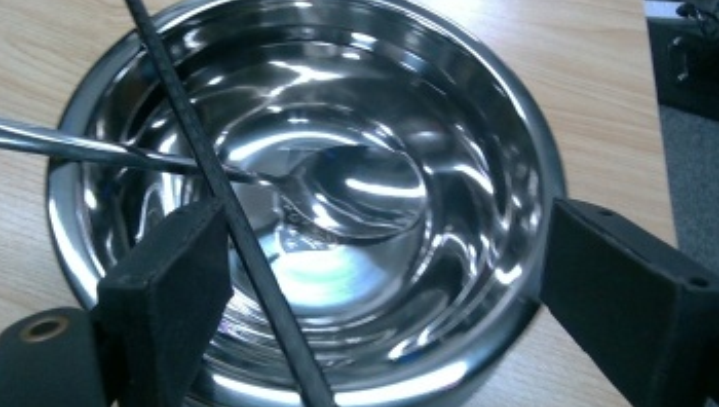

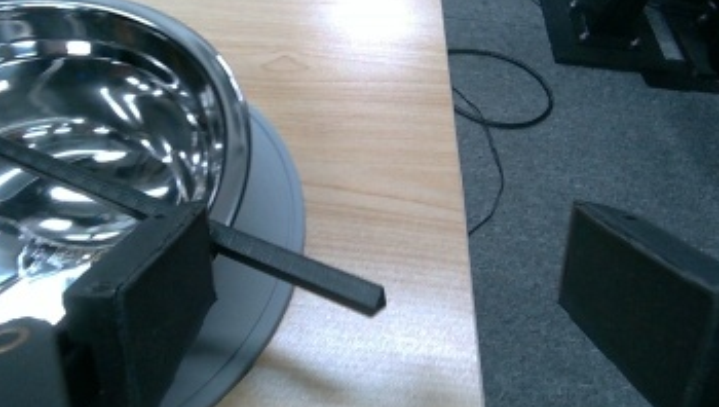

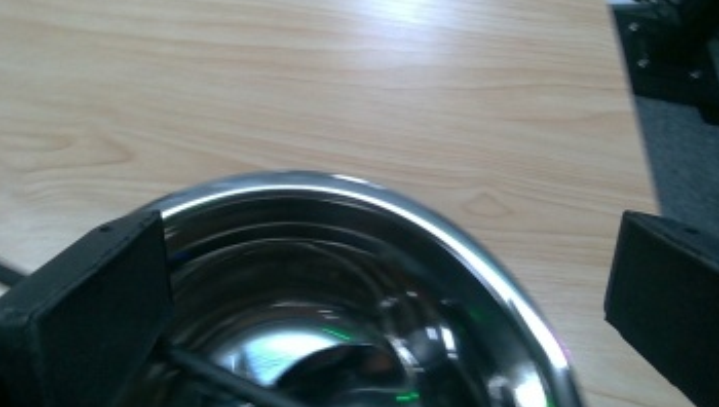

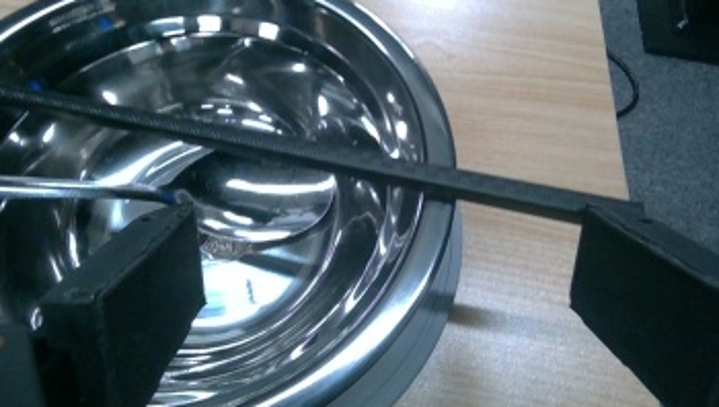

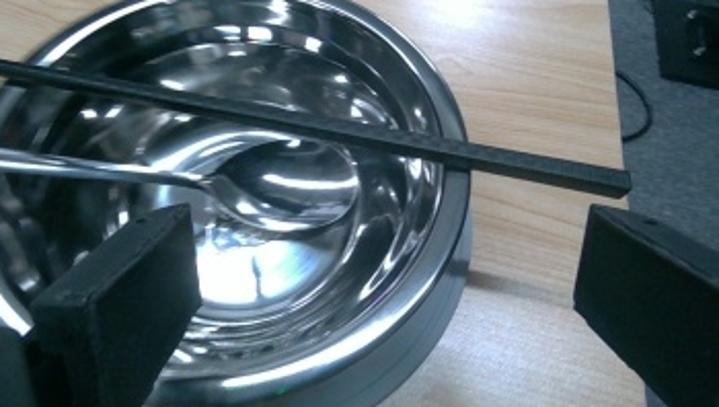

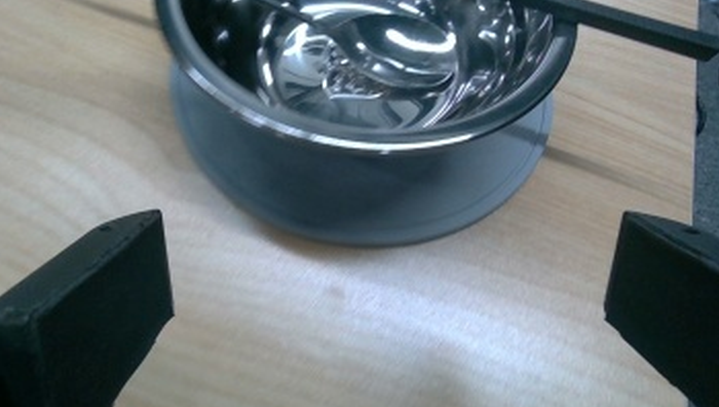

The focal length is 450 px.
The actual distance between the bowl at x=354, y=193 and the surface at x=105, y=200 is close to 8.9 cm.
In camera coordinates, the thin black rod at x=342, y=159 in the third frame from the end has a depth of 9.2 cm.
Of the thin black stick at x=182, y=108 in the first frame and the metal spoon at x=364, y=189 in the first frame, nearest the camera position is the thin black stick.
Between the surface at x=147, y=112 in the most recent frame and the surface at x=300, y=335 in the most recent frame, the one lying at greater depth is the surface at x=147, y=112 in the most recent frame.
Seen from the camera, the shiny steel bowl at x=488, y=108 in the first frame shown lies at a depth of 14.5 cm.
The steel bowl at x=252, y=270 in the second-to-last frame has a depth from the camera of 15.0 cm.
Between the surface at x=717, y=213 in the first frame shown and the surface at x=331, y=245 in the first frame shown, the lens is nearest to the surface at x=331, y=245 in the first frame shown.
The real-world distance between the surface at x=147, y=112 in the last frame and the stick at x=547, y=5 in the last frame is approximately 14.9 cm.
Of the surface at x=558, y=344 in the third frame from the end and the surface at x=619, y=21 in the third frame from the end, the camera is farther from the surface at x=619, y=21 in the third frame from the end.
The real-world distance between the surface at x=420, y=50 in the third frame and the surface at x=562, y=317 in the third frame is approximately 14.1 cm.
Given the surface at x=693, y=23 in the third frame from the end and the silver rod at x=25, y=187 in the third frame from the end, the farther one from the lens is the surface at x=693, y=23 in the third frame from the end.
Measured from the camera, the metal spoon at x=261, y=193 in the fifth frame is 14.9 cm away.
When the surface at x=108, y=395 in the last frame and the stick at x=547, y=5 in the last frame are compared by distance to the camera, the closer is the surface at x=108, y=395 in the last frame.
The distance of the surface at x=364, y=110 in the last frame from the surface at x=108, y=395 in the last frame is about 13.3 cm.
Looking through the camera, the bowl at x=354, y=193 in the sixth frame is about 16.1 cm away.
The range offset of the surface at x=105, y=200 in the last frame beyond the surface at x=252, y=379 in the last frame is 2.1 cm.
